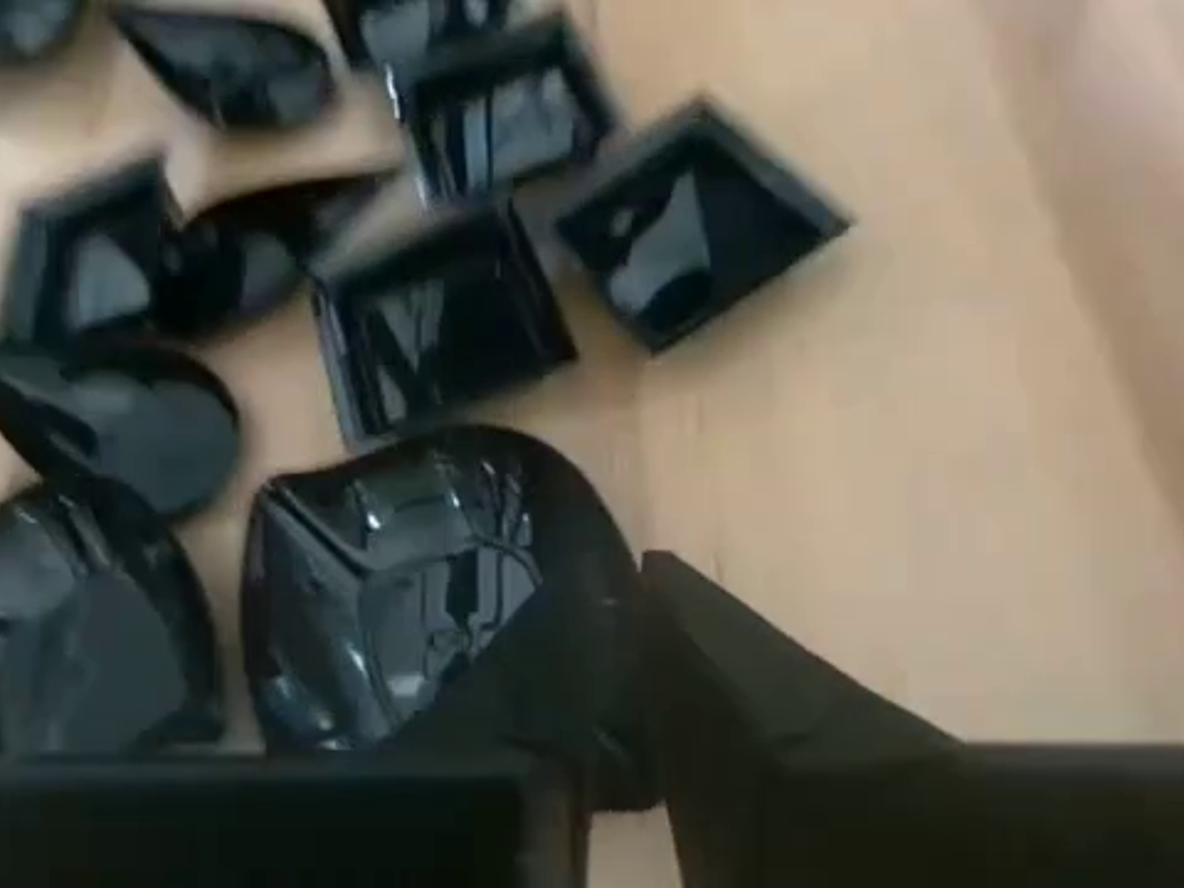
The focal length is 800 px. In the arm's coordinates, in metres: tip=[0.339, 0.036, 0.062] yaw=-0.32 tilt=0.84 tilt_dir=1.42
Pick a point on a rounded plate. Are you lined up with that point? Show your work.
Rounded plate: at (430, 593)
Where the gripper would land if it went straight down: (661, 689)
Error right in the image ≈ -0.044 m
Error up in the image ≈ 0.015 m
Image right, in the arm's axes = (cos(yaw), sin(yaw)) = (cos(-0.32), sin(-0.32)) = (0.949, -0.315)
Image up, in the arm's axes = (-sin(yaw), cos(yaw)) = (0.315, 0.949)
Move = error right × image right + error up × image up = -0.044 × (0.949, -0.315) + 0.015 × (0.315, 0.949) = (-0.037, 0.028) m
Goal = tip + move = (0.339, 0.036) + (-0.037, 0.028) = (0.302, 0.064) m
Length of the move = √((-0.037)² + 0.028²) = 0.046 m
Lined up (within 0.02 m)? 0.046 ≥ 0.02, so no
